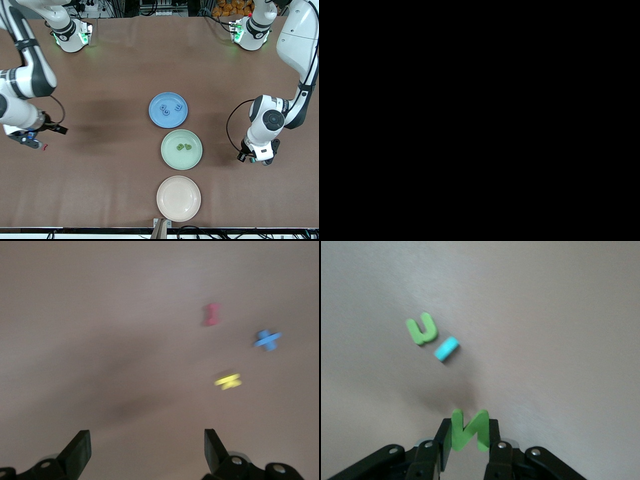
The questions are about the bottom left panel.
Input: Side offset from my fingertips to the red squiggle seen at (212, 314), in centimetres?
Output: 9.3 centimetres to the right to line up with the red squiggle seen at (212, 314).
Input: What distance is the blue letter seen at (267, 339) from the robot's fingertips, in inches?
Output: About 10.2 inches from the blue letter seen at (267, 339).
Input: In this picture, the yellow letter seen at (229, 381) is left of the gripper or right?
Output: Pretty sure it's right.
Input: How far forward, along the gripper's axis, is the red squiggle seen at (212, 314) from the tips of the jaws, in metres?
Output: Close to 0.152 metres.
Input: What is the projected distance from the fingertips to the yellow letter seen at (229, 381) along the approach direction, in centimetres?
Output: About 16.4 centimetres, forward only.
